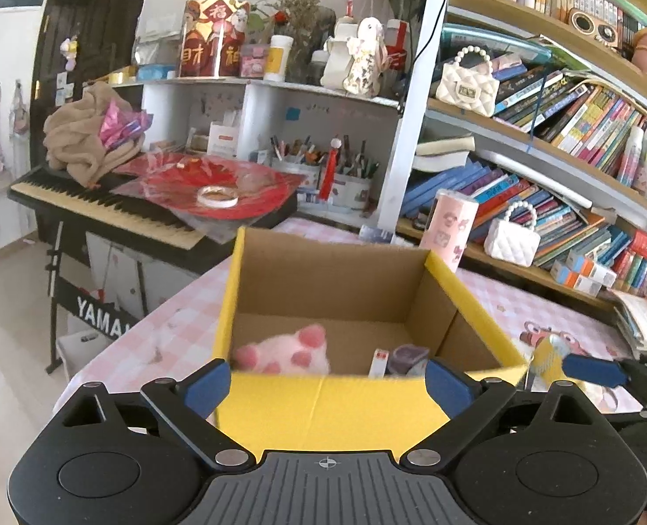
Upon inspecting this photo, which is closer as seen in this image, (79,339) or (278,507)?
(278,507)

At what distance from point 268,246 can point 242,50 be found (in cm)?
67.9

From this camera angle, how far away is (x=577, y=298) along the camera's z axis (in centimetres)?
63.4

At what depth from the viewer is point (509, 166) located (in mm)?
618

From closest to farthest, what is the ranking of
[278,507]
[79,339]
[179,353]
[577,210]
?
1. [278,507]
2. [179,353]
3. [577,210]
4. [79,339]

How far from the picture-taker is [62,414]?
0.062m

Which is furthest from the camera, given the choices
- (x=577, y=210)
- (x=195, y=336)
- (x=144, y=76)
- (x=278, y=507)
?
(x=144, y=76)

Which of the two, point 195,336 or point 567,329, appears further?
point 567,329

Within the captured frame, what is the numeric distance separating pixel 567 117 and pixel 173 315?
0.872m

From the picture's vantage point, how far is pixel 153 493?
0.043 m

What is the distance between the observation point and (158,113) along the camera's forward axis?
0.906 m

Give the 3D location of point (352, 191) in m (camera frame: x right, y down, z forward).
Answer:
(0.077, -0.191, 0.859)

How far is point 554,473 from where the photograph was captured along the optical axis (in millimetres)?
42

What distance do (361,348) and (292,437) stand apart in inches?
7.72

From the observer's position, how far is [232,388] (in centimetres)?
17.7

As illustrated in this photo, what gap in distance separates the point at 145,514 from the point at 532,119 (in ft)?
2.707

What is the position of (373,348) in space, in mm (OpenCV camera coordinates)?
(63, 107, 394)

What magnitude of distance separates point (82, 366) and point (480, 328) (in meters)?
1.302

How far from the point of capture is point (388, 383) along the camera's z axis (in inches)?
7.54

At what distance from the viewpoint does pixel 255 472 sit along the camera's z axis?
0.172 ft

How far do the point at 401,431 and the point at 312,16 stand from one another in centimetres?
91.3

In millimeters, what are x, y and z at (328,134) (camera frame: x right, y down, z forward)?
(15, -392, 949)
